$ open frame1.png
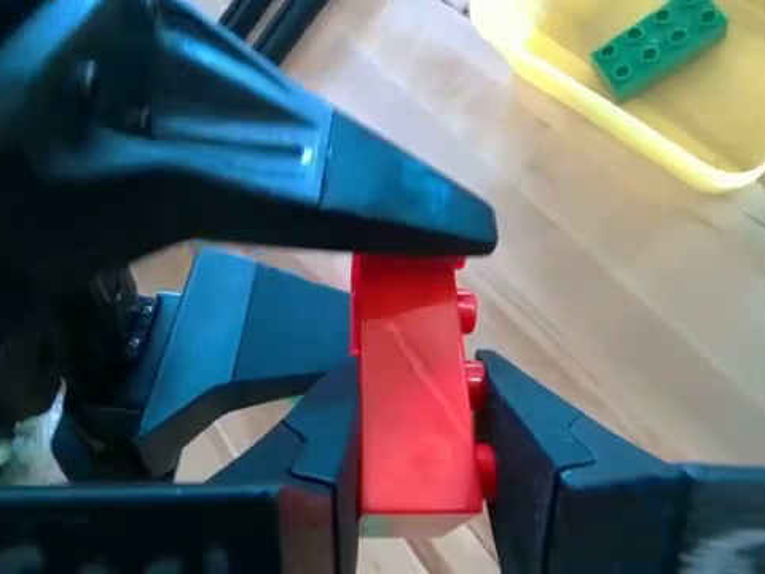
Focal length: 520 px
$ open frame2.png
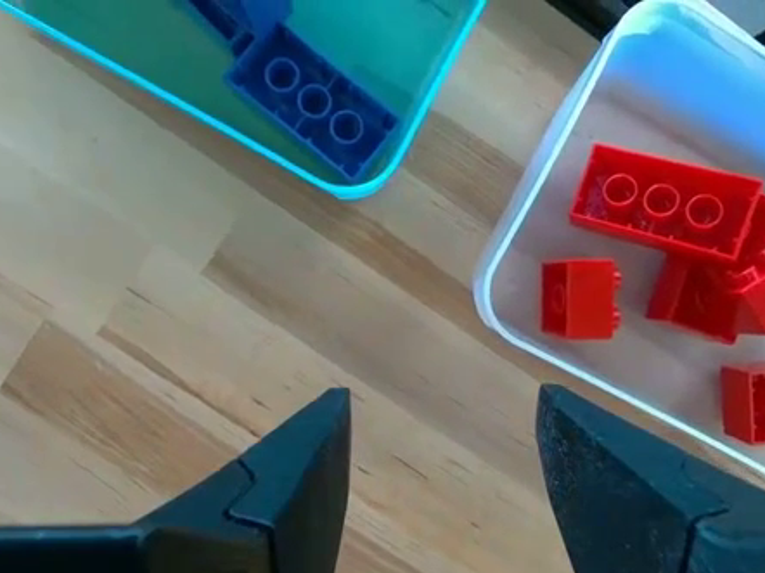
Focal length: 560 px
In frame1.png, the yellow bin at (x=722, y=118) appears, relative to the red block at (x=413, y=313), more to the right.
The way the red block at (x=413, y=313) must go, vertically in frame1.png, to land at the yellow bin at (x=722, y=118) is up.
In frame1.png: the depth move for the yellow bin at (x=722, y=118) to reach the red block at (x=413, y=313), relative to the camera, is closer
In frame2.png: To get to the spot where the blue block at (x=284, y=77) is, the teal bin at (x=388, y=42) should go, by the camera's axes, 4 cm left, 2 cm down and 2 cm back.
